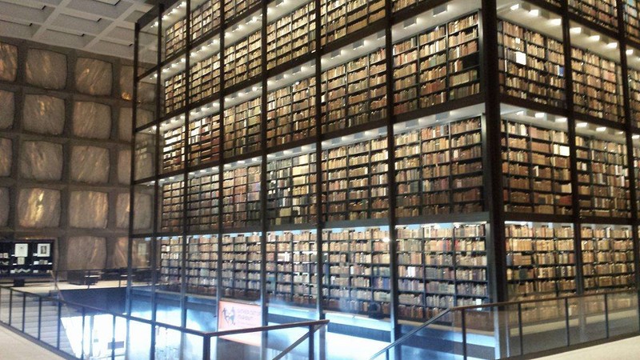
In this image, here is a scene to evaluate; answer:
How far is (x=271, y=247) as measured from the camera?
11125 mm

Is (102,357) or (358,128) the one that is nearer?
(102,357)

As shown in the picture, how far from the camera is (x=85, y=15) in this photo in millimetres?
16531

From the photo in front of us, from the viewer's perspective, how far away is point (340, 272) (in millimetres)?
9344

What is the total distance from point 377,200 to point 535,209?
2.34m

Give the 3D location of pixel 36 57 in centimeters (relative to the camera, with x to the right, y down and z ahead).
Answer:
(-916, -397, 1839)

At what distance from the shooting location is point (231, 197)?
1238cm

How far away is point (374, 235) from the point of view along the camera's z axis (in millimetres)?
8977

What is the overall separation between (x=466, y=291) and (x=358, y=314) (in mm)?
1878

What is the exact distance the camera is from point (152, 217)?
1655cm

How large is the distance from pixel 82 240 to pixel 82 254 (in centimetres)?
48

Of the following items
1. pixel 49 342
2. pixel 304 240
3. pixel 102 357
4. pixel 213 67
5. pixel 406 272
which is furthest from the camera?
pixel 213 67

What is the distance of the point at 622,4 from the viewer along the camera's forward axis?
9391 millimetres

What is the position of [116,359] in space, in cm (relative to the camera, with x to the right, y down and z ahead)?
(-183, 162, 513)

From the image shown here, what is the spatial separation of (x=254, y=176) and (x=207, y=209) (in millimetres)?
2152

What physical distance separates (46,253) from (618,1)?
1688 cm

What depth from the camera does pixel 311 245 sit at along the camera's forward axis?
33.5ft

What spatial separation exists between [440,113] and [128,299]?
35.8 ft

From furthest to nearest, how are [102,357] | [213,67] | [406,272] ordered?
1. [213,67]
2. [406,272]
3. [102,357]

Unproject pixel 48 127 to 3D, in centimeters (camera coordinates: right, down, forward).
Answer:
(-882, -170, 1850)

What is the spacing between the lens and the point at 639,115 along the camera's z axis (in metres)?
9.65

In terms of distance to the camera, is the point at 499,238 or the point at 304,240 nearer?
the point at 499,238

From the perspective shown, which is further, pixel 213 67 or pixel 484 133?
pixel 213 67
